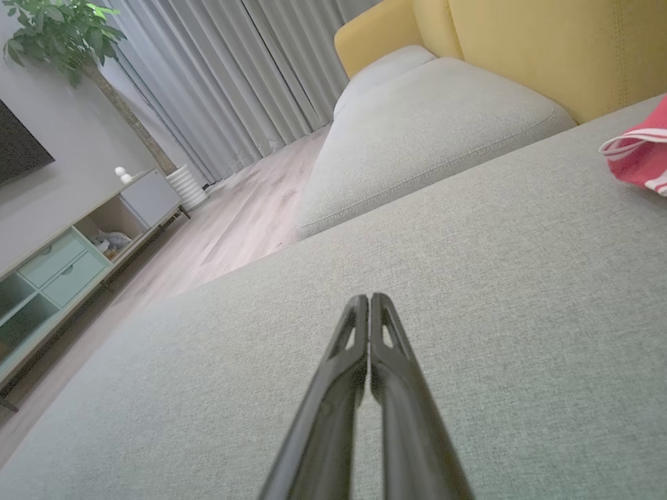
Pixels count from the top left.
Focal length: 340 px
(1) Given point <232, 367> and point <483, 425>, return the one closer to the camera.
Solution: Point <483, 425> is closer to the camera.
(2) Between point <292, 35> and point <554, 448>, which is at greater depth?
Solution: Point <292, 35> is farther.
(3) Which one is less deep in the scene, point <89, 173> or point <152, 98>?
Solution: Looks like point <89, 173>.
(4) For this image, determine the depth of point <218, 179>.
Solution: Point <218, 179> sits about 4.13 m away.
